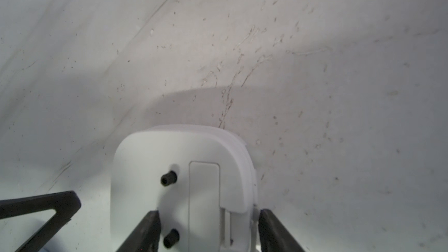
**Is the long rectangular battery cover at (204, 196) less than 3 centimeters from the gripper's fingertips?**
yes

